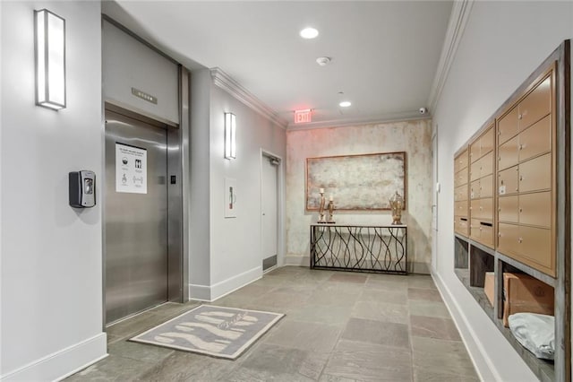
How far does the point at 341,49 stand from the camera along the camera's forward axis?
3.34m

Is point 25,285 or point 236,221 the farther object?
point 236,221

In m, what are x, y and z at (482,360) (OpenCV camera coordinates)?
(1.24, 1.07, 2.08)

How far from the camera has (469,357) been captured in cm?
237

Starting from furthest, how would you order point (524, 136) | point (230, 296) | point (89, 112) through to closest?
point (230, 296) → point (89, 112) → point (524, 136)

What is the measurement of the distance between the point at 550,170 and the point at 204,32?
2.91 meters

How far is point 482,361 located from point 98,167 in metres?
2.92

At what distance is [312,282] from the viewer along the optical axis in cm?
478

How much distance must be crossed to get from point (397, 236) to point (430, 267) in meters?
0.70

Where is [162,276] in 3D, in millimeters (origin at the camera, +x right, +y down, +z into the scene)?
(-1395, 962, 3703)

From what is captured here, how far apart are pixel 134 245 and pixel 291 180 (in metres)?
3.52

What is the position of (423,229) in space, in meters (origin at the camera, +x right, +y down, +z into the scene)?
(2.31, 0.64, 5.54)

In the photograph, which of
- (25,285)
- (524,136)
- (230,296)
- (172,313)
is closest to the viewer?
(524,136)

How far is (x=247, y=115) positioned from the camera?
15.9ft

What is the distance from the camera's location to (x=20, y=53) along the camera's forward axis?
6.37 feet

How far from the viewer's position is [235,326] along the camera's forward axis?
2996 mm

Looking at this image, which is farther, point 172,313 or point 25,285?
point 172,313

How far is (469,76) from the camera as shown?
8.25 ft

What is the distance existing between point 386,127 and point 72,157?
4.87 meters

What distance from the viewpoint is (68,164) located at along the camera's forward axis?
7.25 feet

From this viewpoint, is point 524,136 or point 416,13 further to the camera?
point 416,13

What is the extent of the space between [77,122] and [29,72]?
1.29 feet

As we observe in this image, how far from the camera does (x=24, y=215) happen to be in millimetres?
1943
